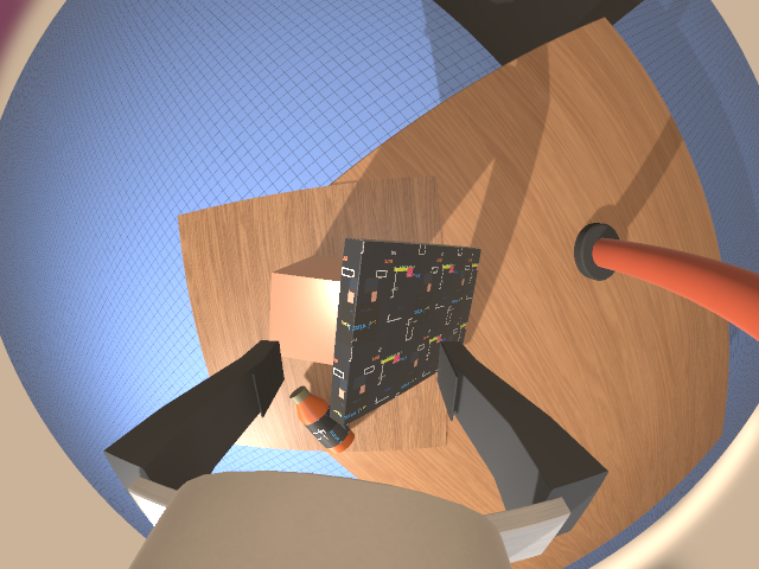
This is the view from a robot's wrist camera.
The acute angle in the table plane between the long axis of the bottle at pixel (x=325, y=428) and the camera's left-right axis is 57 deg.
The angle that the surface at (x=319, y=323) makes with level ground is 0 deg.
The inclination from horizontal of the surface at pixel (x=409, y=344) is 52 deg.
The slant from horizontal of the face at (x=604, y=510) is 0 deg.
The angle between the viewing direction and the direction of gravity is 11 deg.
